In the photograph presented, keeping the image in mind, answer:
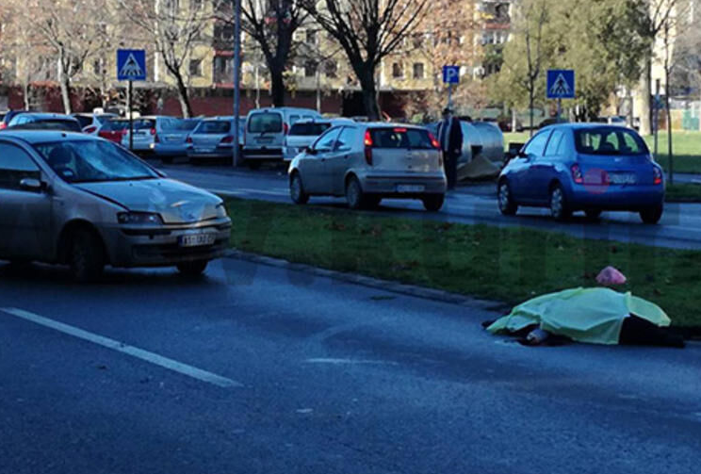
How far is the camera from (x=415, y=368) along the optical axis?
9.40m

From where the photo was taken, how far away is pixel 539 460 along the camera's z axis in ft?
22.3

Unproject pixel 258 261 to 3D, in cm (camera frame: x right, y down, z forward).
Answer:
(-106, 28, 1675)

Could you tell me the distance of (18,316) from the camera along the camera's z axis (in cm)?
1195

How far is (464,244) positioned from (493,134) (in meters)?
25.3

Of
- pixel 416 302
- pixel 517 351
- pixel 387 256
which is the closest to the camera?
pixel 517 351

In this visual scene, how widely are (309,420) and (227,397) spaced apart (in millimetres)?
864

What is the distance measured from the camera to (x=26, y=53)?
259 feet

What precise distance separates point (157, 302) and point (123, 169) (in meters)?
2.70

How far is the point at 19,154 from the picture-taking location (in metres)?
14.8

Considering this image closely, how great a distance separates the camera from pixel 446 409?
26.3 ft

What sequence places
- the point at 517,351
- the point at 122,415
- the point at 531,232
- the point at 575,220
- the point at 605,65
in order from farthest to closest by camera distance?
the point at 605,65 > the point at 575,220 > the point at 531,232 > the point at 517,351 > the point at 122,415

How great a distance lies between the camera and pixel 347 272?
50.1 ft

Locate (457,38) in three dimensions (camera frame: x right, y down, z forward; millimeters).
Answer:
(5782, -10748, 78538)

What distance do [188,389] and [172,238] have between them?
18.6 ft

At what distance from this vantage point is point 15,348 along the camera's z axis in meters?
10.3

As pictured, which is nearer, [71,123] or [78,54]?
[71,123]

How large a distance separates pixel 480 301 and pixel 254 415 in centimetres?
540

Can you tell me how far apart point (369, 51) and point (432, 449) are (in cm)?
4064

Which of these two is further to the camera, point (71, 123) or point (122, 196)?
point (71, 123)

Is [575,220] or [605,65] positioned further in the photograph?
[605,65]

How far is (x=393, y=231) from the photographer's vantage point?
20.0m

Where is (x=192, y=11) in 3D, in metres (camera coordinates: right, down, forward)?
(-7.28, -10.39, 67.15)
